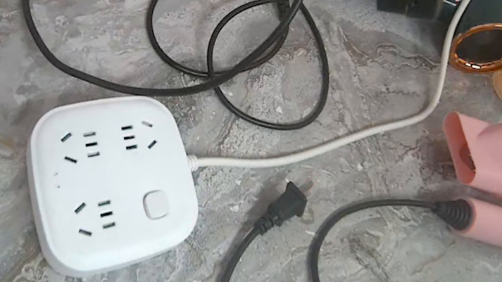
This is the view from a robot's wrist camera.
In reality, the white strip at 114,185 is 0.098 m wide.
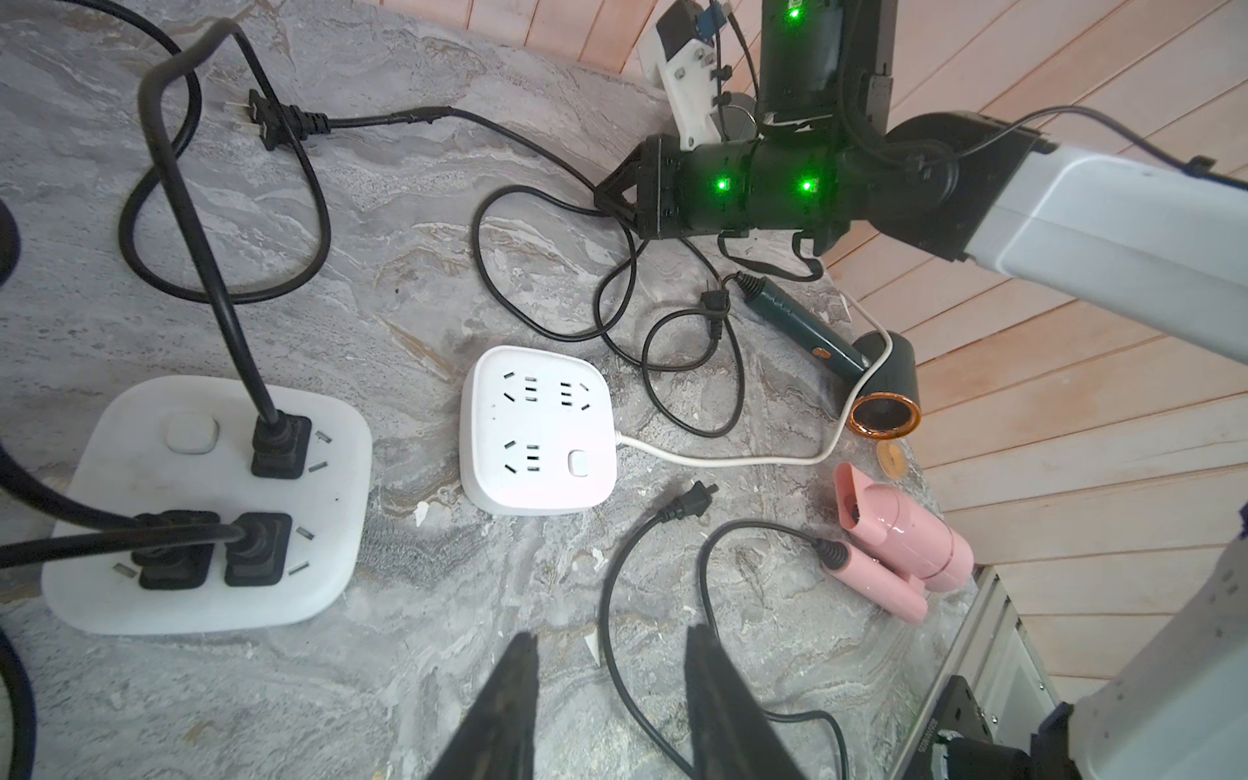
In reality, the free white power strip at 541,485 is 0.098 m wide.
